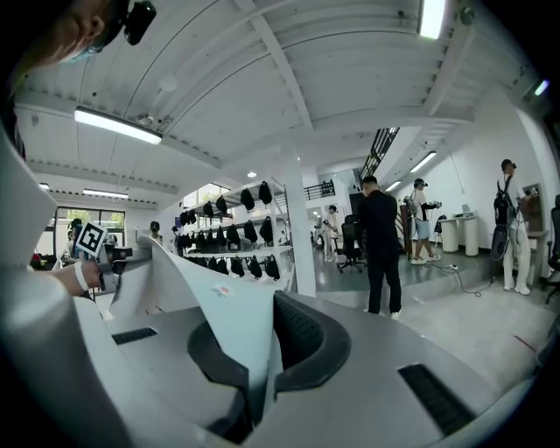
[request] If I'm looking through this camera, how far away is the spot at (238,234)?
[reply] Roughly 162.0 centimeters.
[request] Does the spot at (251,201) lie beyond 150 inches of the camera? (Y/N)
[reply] N
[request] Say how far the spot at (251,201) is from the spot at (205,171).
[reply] Around 200.8 centimeters, point to point.
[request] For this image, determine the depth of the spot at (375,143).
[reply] About 353.9 centimeters from the camera.
